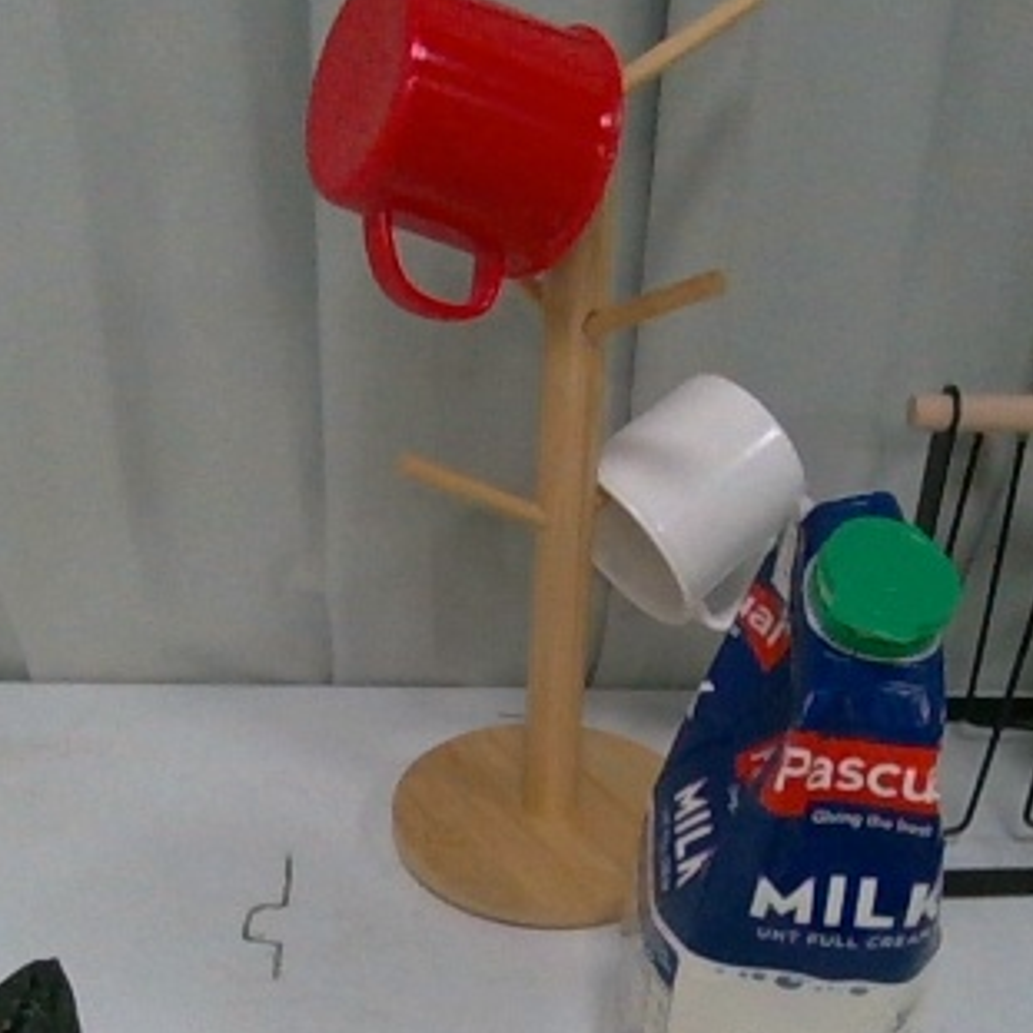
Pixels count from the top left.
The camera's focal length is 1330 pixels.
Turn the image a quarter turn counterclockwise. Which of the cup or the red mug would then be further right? The cup
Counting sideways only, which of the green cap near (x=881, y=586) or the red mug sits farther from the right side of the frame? The red mug
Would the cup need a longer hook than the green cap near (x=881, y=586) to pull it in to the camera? Yes
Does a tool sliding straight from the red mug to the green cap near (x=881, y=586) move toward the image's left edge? No
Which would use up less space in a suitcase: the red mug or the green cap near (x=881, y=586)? The green cap
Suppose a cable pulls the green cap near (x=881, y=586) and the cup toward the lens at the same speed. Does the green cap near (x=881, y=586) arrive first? Yes
